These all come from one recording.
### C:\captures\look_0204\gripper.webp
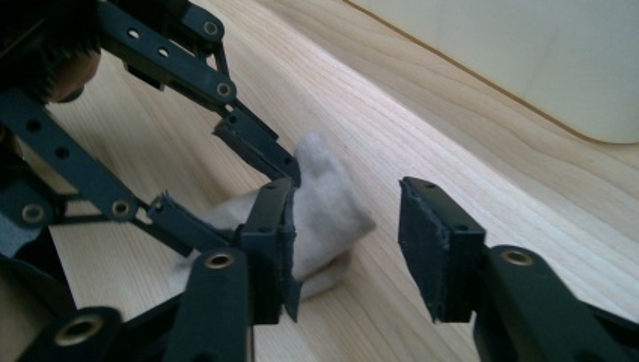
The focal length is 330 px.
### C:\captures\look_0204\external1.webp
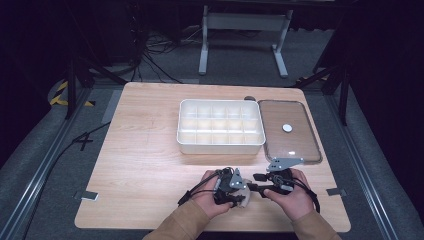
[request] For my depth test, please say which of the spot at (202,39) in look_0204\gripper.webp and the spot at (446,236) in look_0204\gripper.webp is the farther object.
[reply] The spot at (202,39) in look_0204\gripper.webp
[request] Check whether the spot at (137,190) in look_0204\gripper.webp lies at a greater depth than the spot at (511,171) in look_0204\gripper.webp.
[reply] Yep
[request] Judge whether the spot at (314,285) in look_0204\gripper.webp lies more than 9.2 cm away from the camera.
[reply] Yep
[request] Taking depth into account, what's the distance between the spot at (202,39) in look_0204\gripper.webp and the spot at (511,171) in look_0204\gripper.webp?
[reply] 15.1 cm
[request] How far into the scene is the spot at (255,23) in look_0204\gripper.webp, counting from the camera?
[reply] 24.6 cm
